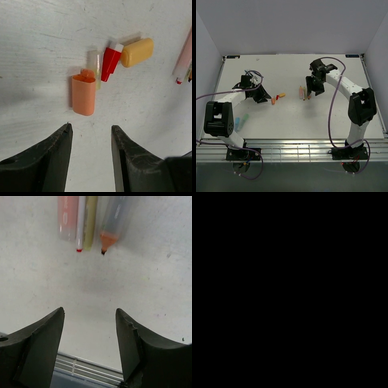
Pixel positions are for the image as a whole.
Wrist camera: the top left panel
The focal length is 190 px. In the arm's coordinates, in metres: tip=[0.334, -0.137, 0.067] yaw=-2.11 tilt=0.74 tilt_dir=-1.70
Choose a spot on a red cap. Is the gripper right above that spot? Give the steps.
Red cap: at (109, 64)
Spot straight below the gripper: (57, 101)
Gap right in the image: about 0.057 m
Gap up in the image: about 0.028 m
Image right, in the arm's axes = (cos(yaw), sin(yaw)) = (cos(-2.11), sin(-2.11)) = (-0.513, -0.858)
Image up, in the arm's axes = (-sin(yaw), cos(yaw)) = (0.858, -0.513)
Move = gap right * image right + gap up * image up = 0.057 * (-0.513, -0.858) + 0.028 * (0.858, -0.513) = (-0.005, -0.063) m
Goal = tip + move = (0.334, -0.137) + (-0.005, -0.063) = (0.329, -0.200) m
Length of the move = sqrt((-0.005)^2 + (-0.063)^2) = 0.063 m
Lined up (within 0.02 m)? 0.063 >= 0.02, so no
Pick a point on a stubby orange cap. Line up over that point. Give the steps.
Stubby orange cap: at (83, 94)
Spot straight below the gripper: (57, 101)
Gap right in the image: about 0.019 m
Gap up in the image: about 0.009 m
Image right, in the arm's axes = (cos(yaw), sin(yaw)) = (cos(-2.11), sin(-2.11)) = (-0.513, -0.858)
Image up, in the arm's axes = (-sin(yaw), cos(yaw)) = (0.858, -0.513)
Move = gap right * image right + gap up * image up = 0.019 * (-0.513, -0.858) + 0.009 * (0.858, -0.513) = (-0.002, -0.021) m
Goal = tip + move = (0.334, -0.137) + (-0.002, -0.021) = (0.332, -0.158) m
Length of the move = sqrt((-0.002)^2 + (-0.021)^2) = 0.021 m
Lined up before moving (within 0.02 m)? 0.021 >= 0.02, so no
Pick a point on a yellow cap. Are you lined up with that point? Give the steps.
Yellow cap: at (137, 52)
Spot straight below the gripper: (57, 101)
Gap right in the image: about 0.088 m
Gap up in the image: about 0.035 m
Image right, in the arm's axes = (cos(yaw), sin(yaw)) = (cos(-2.11), sin(-2.11)) = (-0.513, -0.858)
Image up, in the arm's axes = (-sin(yaw), cos(yaw)) = (0.858, -0.513)
Move = gap right * image right + gap up * image up = 0.088 * (-0.513, -0.858) + 0.035 * (0.858, -0.513) = (-0.015, -0.093) m
Goal = tip + move = (0.334, -0.137) + (-0.015, -0.093) = (0.319, -0.230) m
Length of the move = sqrt((-0.015)^2 + (-0.093)^2) = 0.094 m
Lined up (within 0.02 m)? 0.094 >= 0.02, so no
